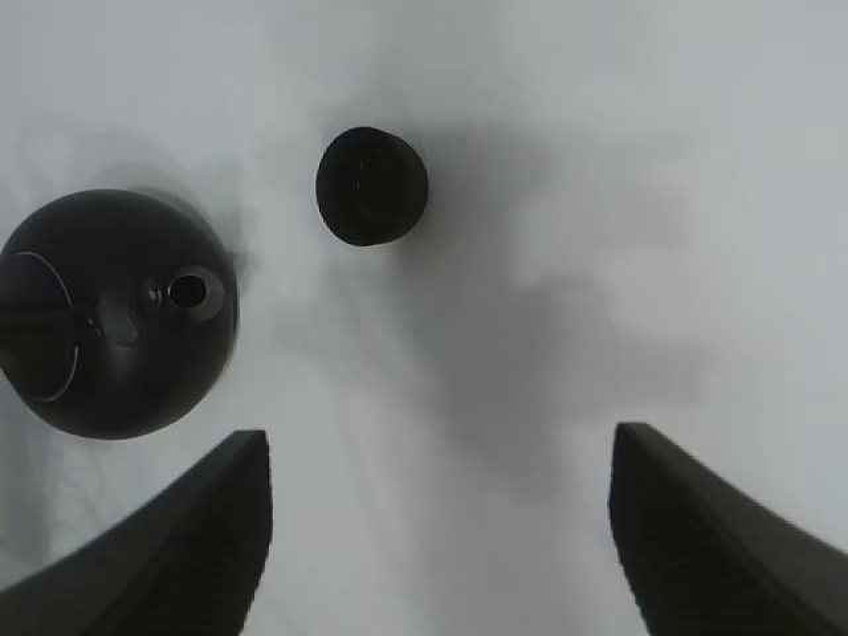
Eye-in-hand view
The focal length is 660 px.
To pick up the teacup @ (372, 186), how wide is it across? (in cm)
4.9cm.
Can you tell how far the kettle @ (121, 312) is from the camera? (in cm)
29.3cm.
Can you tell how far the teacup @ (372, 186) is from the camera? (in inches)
11.6in.
